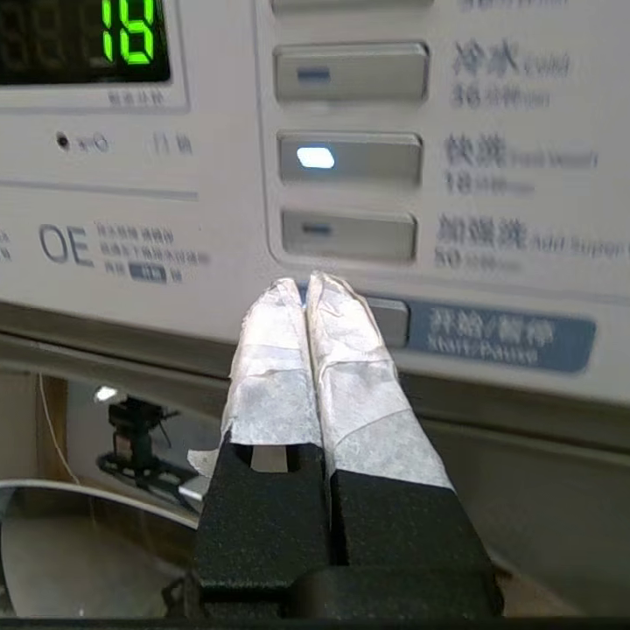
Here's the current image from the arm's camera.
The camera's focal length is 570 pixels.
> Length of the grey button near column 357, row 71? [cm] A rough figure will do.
3 cm
